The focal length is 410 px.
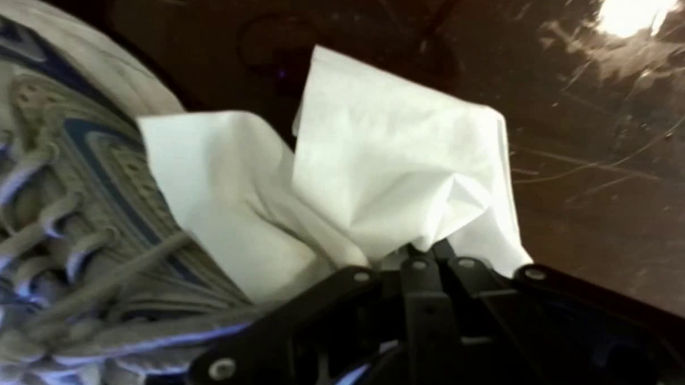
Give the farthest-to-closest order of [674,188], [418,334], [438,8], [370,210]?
[674,188], [438,8], [370,210], [418,334]

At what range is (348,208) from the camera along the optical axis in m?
0.147

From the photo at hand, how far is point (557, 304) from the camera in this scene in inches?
4.32

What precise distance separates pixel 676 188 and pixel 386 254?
0.169 m

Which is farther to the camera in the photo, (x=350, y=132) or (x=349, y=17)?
(x=349, y=17)

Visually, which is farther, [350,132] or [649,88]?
[649,88]

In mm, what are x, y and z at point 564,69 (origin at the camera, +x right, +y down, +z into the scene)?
(102, -57, 190)

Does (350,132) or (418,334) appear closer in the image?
(418,334)

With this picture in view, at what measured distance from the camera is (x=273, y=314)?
0.337 feet

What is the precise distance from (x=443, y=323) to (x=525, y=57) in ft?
0.474

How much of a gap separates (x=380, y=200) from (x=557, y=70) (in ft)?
0.369

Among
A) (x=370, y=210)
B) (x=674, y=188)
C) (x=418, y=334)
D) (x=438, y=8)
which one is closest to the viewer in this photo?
(x=418, y=334)

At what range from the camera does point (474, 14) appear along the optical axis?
0.596ft

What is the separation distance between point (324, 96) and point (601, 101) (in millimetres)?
137

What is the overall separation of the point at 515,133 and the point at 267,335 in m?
0.154

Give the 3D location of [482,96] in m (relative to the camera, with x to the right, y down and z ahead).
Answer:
(0.065, -0.044, 0.191)

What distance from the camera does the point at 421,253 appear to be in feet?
0.451

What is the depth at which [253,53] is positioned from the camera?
183 millimetres

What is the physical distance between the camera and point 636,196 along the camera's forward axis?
209 millimetres

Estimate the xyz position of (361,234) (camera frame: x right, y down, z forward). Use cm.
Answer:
(0.7, 1.5, 14.5)

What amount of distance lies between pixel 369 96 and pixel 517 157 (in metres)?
0.093

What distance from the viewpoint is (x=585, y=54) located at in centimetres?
18.8

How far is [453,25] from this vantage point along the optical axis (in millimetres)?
182
